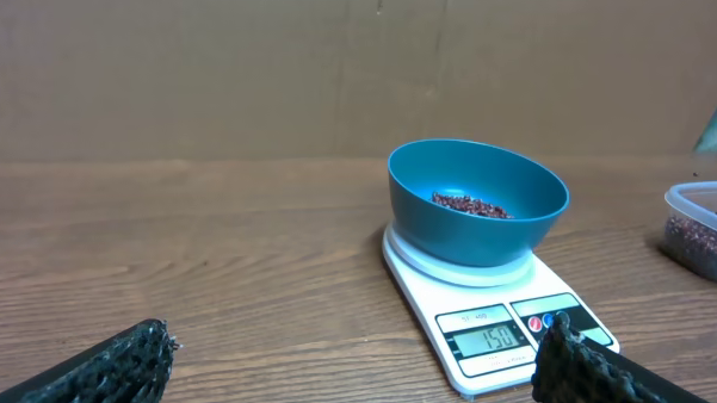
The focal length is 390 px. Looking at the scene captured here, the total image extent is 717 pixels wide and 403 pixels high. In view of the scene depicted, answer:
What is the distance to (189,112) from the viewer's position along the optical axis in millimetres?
550

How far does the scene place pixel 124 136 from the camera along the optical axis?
21.44 inches

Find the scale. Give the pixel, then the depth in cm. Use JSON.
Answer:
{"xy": [421, 273], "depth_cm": 35.3}

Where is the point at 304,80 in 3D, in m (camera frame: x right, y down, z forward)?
(-0.078, -0.177, 0.568)

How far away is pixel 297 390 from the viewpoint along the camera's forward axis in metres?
0.268

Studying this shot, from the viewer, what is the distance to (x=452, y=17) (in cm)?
57.4

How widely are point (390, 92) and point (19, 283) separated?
50.2 cm

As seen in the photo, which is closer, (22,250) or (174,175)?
(22,250)

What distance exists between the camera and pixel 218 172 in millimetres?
544

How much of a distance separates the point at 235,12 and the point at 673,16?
0.727m

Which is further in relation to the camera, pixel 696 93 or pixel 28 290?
pixel 696 93

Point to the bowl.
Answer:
(478, 216)

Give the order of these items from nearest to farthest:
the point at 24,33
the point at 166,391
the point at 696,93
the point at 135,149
the point at 166,391 < the point at 24,33 < the point at 135,149 < the point at 696,93

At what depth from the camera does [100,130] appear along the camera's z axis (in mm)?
533

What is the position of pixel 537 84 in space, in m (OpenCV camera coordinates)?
(0.309, -0.203, 0.665)

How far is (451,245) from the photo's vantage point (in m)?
0.323

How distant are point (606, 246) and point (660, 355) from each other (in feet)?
0.562

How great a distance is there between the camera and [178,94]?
53.5 cm

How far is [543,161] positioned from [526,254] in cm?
41.3
